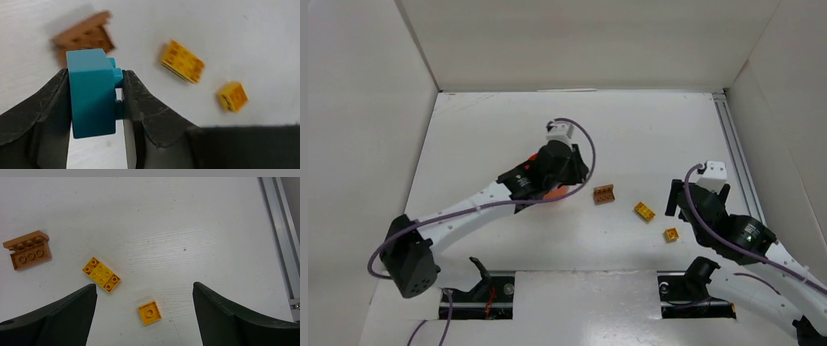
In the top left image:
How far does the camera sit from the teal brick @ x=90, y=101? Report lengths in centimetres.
12.6
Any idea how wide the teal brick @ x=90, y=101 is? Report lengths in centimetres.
1.9
